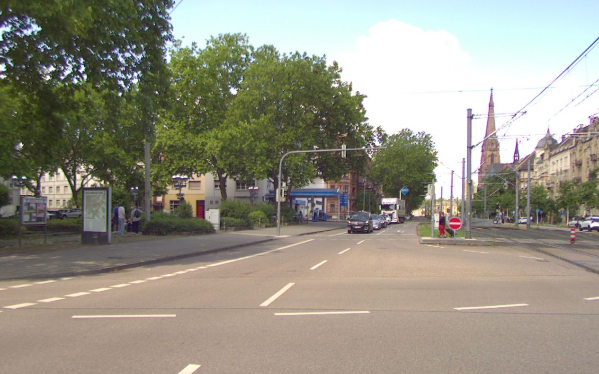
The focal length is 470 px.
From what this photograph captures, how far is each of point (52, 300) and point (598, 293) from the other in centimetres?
998

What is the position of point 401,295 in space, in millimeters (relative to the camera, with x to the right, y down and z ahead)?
(1837, 1915, 8742)

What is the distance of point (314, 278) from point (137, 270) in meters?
5.13

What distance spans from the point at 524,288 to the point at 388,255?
7909mm

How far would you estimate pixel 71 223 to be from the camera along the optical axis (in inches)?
1256

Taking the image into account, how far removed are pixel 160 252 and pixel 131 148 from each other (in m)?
49.1

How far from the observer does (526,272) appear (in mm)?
12919

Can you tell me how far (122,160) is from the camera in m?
56.8

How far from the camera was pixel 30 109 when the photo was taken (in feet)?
80.4

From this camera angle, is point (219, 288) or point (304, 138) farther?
point (304, 138)

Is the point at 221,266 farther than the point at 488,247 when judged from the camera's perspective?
No

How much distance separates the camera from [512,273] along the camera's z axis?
1251cm

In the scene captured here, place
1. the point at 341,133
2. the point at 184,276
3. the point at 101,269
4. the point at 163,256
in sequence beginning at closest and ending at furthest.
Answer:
the point at 184,276 < the point at 101,269 < the point at 163,256 < the point at 341,133

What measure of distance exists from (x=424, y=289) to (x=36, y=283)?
27.4 feet

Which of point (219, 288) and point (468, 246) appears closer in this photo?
point (219, 288)

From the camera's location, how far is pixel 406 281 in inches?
423

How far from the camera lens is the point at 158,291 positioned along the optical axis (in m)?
8.76

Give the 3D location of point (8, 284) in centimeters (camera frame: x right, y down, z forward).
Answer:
(-632, 204, 948)

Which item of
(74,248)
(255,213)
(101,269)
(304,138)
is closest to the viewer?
(101,269)

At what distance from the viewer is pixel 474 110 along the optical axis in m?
29.5

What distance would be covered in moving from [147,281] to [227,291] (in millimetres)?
2560

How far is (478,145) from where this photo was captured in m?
29.7

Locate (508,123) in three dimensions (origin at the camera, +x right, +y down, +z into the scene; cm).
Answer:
(1172, -343, 2849)
